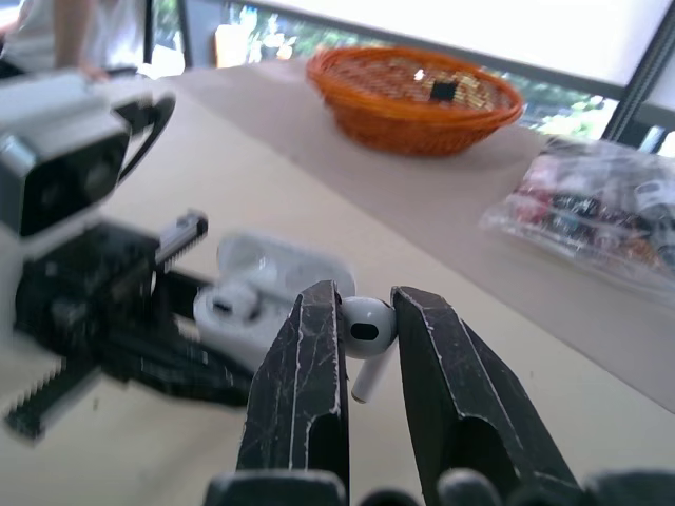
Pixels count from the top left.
The tiny earbud located at [235, 300] — how wide is it in reality? Tell me briefly.
Answer: Something like 13 millimeters.
Order the white earbud located at [369, 316] and the tiny earbud located at [235, 300] by distance to the camera: which is closest? Tell me briefly.
Answer: Closer: the white earbud
Length of the tiny earbud located at [235, 300] (longest side)? Tell me briefly.
Answer: Roughly 18 millimeters.
